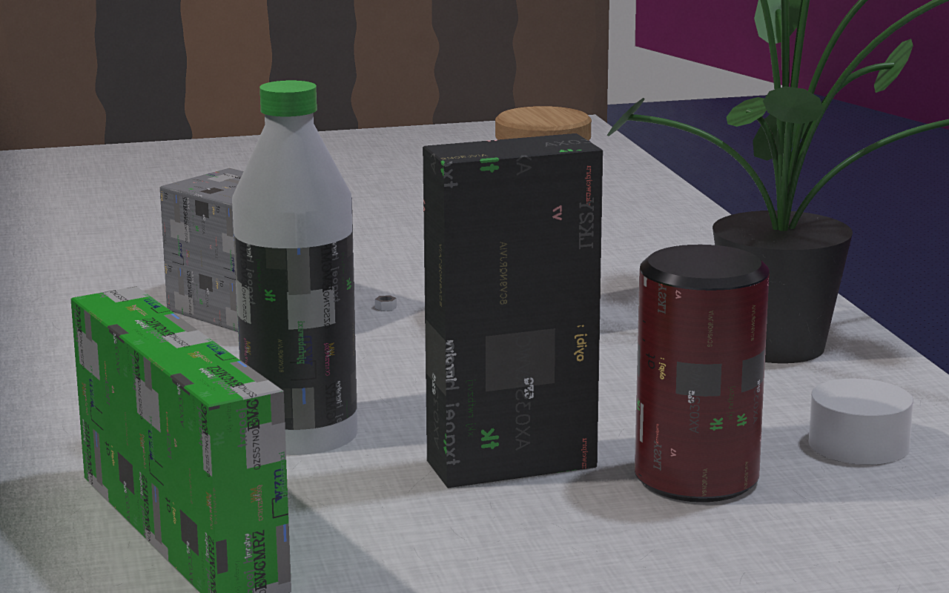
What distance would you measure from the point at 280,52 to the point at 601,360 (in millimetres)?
660

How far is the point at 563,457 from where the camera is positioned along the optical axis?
1.009 meters

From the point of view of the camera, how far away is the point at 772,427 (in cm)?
107.1

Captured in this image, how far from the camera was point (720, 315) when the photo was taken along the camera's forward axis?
3.081ft

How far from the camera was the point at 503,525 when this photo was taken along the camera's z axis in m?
0.950

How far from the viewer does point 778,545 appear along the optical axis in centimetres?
92.8

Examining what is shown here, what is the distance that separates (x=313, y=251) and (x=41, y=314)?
333 mm

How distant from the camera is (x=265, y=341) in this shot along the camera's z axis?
101.9 cm

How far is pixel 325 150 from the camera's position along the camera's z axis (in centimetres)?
101.2

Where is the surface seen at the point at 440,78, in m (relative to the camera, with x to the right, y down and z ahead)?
(-0.032, -0.204, 1.766)

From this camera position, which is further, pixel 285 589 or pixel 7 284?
pixel 7 284

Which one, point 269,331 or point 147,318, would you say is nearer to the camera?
point 147,318

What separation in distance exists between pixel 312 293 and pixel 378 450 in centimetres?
9.9

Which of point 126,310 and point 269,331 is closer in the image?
point 126,310

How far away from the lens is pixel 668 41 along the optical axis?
6625 mm

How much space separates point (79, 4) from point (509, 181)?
829 mm

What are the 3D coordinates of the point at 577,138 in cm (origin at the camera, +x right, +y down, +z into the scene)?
(5.4, -8.3, 98.3)

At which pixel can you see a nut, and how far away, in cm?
(385,303), 126.4 cm
